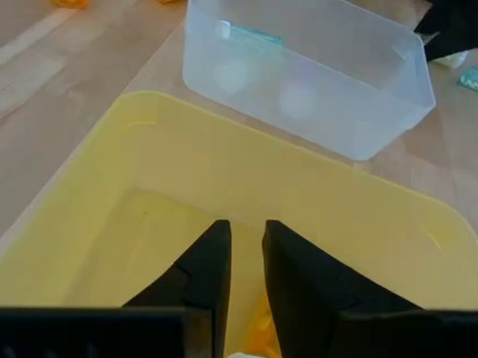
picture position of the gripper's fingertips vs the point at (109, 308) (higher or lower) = higher
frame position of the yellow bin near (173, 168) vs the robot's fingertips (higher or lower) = higher
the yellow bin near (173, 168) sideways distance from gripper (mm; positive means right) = -34
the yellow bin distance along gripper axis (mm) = 105
